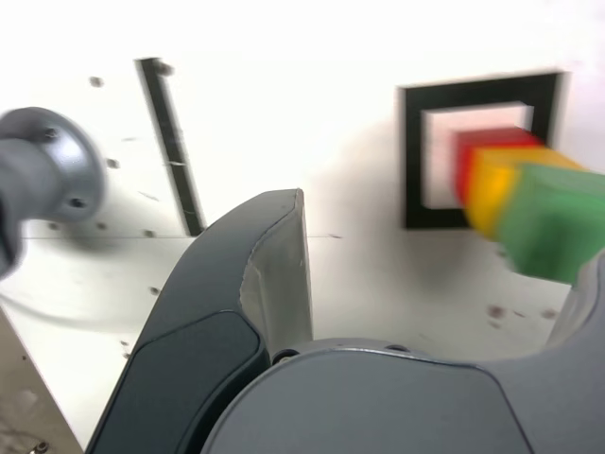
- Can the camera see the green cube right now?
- Yes.
